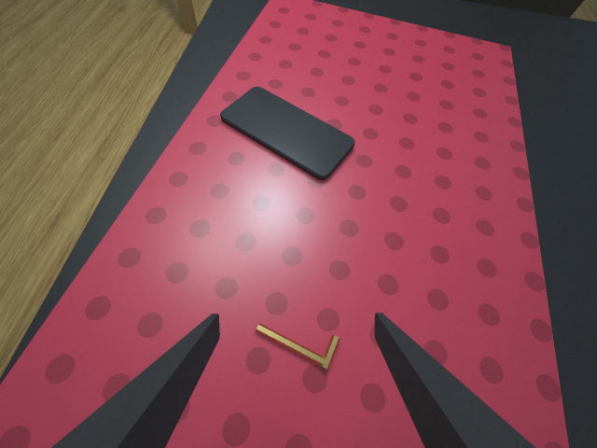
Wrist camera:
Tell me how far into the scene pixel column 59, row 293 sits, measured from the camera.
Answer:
The camera is 9.0 in from pixel column 59, row 293.
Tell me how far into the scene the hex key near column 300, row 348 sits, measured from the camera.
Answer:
The camera is 8.5 in from the hex key near column 300, row 348.
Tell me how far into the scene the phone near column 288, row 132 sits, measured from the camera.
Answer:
The camera is 12.6 in from the phone near column 288, row 132.
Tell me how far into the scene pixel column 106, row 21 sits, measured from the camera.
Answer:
The camera is 64.6 in from pixel column 106, row 21.
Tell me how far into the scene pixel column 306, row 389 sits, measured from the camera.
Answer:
The camera is 8.2 in from pixel column 306, row 389.
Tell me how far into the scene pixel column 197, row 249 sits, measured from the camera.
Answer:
The camera is 10.0 in from pixel column 197, row 249.
